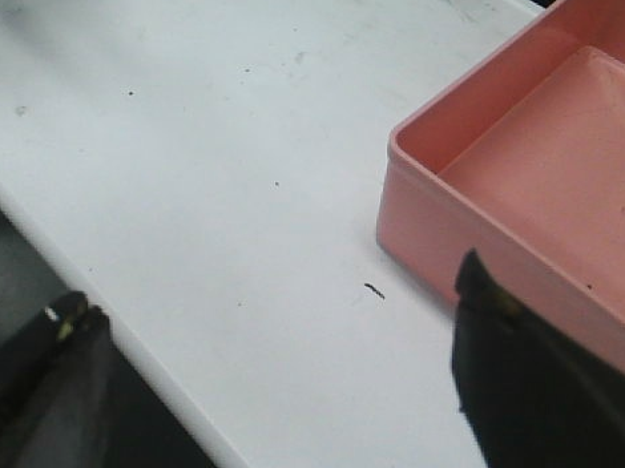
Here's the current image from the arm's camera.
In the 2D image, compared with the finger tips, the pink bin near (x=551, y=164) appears higher.
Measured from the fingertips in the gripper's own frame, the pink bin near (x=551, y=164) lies 20.8 cm right, 10.8 cm down and 36.2 cm forward.
